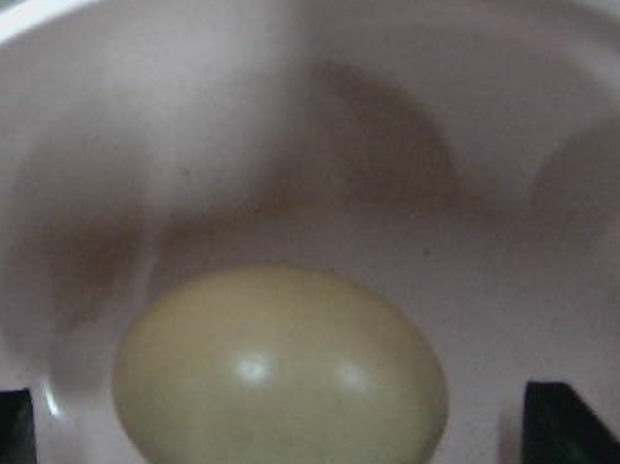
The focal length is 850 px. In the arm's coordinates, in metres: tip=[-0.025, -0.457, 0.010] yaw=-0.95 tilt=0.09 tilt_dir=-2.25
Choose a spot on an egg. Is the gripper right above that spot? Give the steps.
Egg: pixel (281, 391)
Going straight down, the gripper lands at: (272, 414)
Error right in the picture ≈ -0.001 m
Error up in the picture ≈ 0.019 m
Picture right, in the arm's axes = (cos(yaw), sin(yaw)) = (cos(-0.95), sin(-0.95)) = (0.582, -0.813)
Picture up, in the arm's axes = (-sin(yaw), cos(yaw)) = (0.813, 0.582)
Move = error right × picture right + error up × picture up = -0.001 × (0.582, -0.813) + 0.019 × (0.813, 0.582) = (0.015, 0.012) m
Goal = tip + move = (-0.025, -0.457) + (0.015, 0.012) = (-0.010, -0.445) m
Length of the move = √(0.015² + 0.012²) = 0.019 m
Lined up (within 0.02 m)? 0.019 < 0.02, so yes
